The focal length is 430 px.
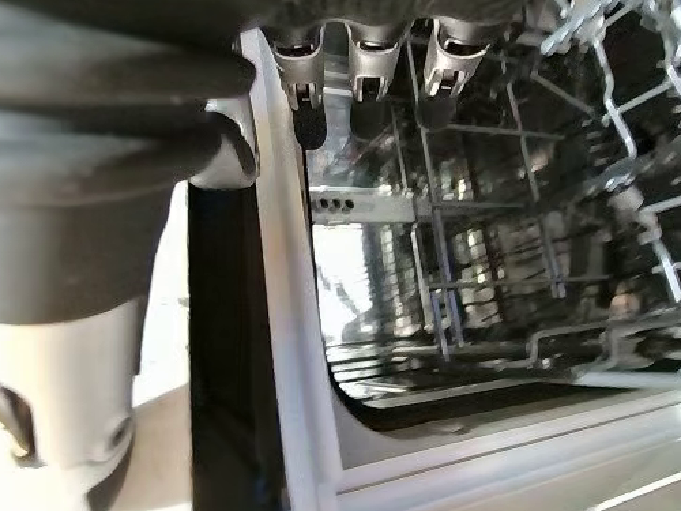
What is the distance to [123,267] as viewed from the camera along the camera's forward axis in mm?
60

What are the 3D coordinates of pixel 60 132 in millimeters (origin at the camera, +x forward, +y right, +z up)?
(46, -31, 14)

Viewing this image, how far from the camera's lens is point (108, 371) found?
0.220 ft

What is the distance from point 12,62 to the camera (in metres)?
0.041

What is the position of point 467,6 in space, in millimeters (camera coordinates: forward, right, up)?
(74, 21, 42)

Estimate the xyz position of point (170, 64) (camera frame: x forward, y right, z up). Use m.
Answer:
(0.049, -0.020, 0.022)

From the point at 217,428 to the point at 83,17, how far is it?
4.94 inches

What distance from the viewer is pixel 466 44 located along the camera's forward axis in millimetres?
130

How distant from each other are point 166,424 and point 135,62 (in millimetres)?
92

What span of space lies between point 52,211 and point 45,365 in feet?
0.088

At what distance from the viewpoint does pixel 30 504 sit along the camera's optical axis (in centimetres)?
8.4

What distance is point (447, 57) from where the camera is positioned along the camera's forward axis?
0.478ft

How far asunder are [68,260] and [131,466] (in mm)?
71

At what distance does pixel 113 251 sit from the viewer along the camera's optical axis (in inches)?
2.25

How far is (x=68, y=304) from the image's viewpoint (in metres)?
0.057

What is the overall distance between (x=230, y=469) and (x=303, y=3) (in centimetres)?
12.8

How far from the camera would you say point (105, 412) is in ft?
0.230

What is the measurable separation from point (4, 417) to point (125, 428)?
19mm
